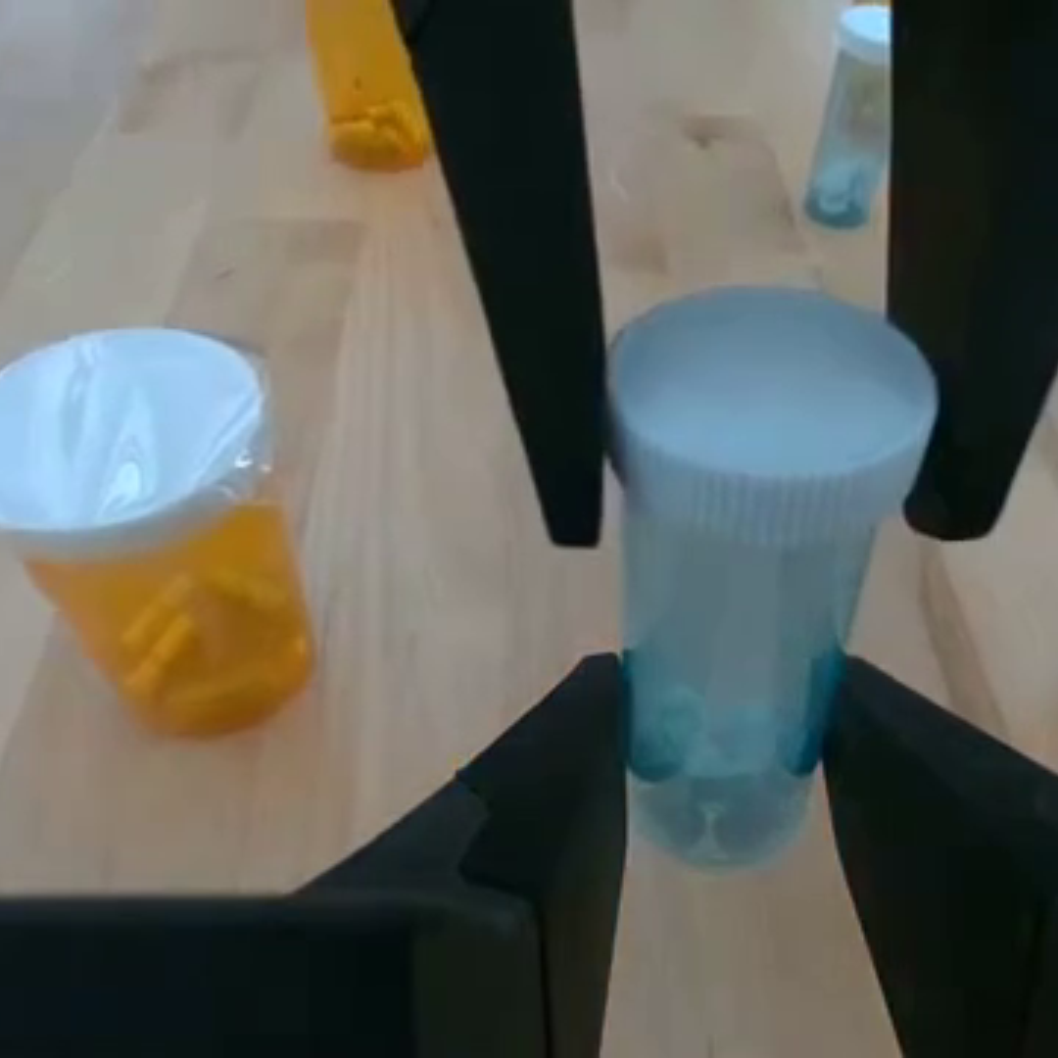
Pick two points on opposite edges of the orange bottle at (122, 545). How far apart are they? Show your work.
Real size ≈ 7.2 cm
Endpoints: (86, 332), (154, 726)
Size in the image = √((154 − 86)² + (726 − 332)²) = 400 px
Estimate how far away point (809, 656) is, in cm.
8.2
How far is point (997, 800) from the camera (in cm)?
7.1
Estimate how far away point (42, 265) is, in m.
0.269
